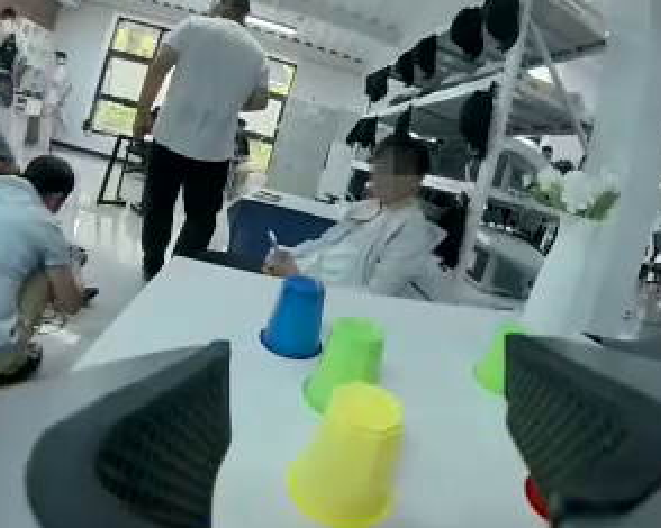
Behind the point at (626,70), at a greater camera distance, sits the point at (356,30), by 2700 millimeters.
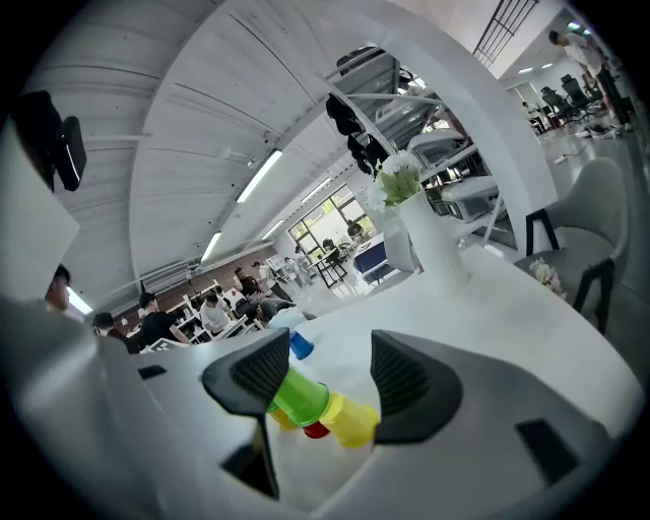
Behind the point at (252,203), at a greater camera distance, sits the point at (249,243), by 1033 millimeters.
